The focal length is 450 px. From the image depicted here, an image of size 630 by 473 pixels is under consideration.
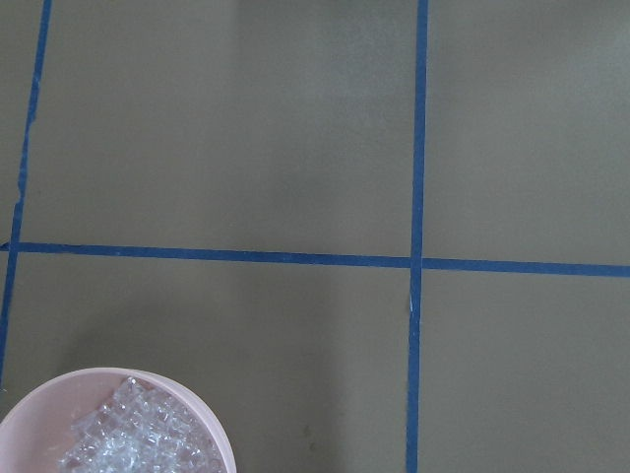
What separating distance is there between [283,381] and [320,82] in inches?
11.49

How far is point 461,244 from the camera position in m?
0.421

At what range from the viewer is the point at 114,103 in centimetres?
47.3

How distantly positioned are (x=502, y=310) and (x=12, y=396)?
47.7 cm

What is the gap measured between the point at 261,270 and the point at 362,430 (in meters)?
0.172

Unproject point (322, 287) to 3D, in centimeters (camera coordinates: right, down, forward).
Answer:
(0.6, 4.9, 42.9)

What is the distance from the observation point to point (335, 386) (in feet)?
1.366

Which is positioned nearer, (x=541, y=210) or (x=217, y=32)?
(x=541, y=210)

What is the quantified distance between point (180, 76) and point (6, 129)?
19.7cm

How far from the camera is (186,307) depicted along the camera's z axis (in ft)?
1.440

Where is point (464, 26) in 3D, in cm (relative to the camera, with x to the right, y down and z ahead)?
(14.5, -20.5, 44.7)

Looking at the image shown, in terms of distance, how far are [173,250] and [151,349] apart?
97mm

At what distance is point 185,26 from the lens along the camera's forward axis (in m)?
0.476

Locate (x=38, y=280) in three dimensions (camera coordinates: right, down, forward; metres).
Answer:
(-0.279, 0.046, 0.457)

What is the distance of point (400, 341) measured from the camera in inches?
16.37

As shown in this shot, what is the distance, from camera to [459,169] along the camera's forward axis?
1.410 ft

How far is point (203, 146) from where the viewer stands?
45.8cm

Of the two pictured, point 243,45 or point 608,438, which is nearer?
point 608,438

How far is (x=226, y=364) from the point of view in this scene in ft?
1.405

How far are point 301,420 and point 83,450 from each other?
0.616 feet
